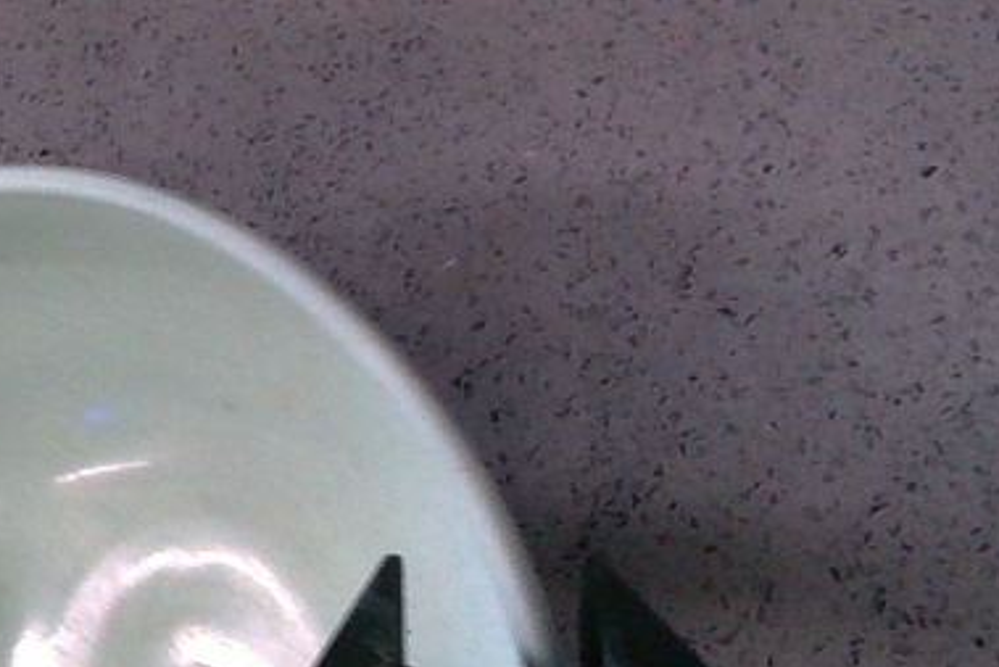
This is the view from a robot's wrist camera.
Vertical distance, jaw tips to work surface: 0.080 meters
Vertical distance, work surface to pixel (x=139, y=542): 0.027 meters
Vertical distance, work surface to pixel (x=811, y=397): 0.000 meters
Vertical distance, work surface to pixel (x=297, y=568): 0.028 meters
